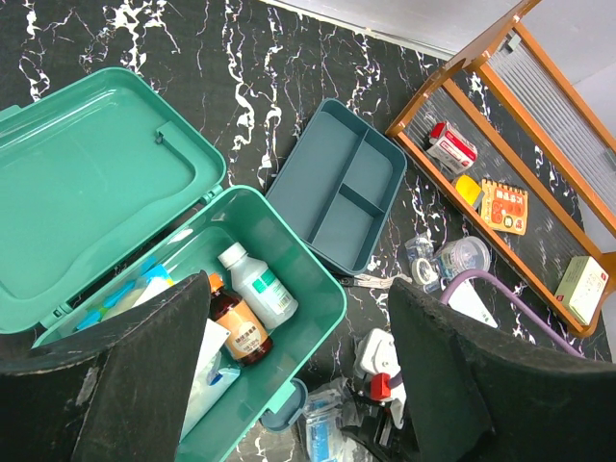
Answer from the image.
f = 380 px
When the point at <140, 440> and the point at <354, 334> are compared by camera distance, the farther is the point at <354, 334>.
When the point at <89, 92> and the point at <520, 97> are compared by camera distance, the farther is the point at <520, 97>.
When the point at <576, 430> and the point at <306, 133> are compared by camera distance, the farther is the point at <306, 133>.
In this image, the depth of the point at <190, 103> is roughly forty-six centimetres.
As the crow flies, the point at <520, 97> to the point at <354, 334> is thirty-eight centimetres.
As the crow flies, the point at <576, 430> to the point at <190, 103> is forty-nine centimetres.
